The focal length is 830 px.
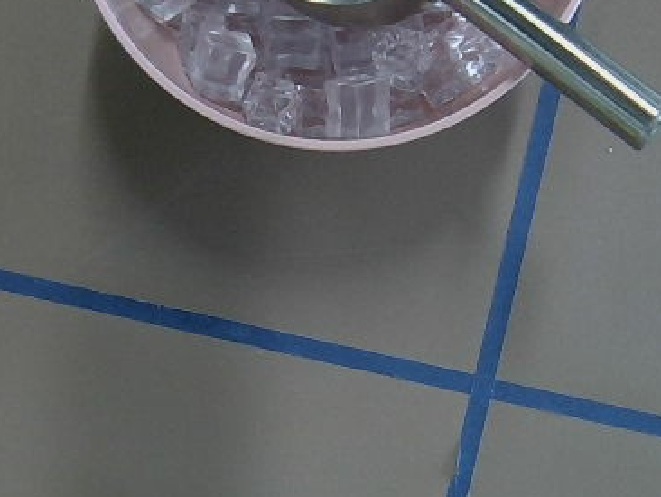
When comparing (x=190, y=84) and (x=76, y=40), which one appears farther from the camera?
(x=76, y=40)

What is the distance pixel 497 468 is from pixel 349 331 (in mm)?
98

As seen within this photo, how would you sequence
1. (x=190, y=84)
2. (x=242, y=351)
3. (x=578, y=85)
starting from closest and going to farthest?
(x=578, y=85)
(x=190, y=84)
(x=242, y=351)

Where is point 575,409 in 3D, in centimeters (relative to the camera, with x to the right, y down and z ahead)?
(11.9, 7.8, 40.3)

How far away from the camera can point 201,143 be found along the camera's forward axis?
16.11 inches

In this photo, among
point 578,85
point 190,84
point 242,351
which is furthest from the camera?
point 242,351

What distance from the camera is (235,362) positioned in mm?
401

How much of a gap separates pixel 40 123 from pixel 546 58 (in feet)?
0.792

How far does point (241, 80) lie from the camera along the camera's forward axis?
0.354 m

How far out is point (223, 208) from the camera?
16.02 inches

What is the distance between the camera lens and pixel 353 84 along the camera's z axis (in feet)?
1.157

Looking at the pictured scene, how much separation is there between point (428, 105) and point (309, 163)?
8.7 cm

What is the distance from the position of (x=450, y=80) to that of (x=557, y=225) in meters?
0.104

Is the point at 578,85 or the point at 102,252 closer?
the point at 578,85

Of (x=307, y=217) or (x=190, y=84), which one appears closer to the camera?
(x=190, y=84)

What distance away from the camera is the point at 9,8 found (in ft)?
1.352

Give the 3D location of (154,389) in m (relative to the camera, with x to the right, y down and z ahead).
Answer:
(-0.086, 0.068, 0.400)

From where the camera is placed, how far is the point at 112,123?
40.9 cm

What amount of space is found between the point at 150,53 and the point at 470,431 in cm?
22.6

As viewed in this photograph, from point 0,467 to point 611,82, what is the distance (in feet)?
1.049

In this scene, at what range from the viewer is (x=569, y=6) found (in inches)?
12.69

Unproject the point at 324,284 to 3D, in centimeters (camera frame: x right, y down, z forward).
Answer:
(-0.3, 1.8, 40.5)

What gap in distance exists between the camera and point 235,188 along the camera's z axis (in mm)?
408
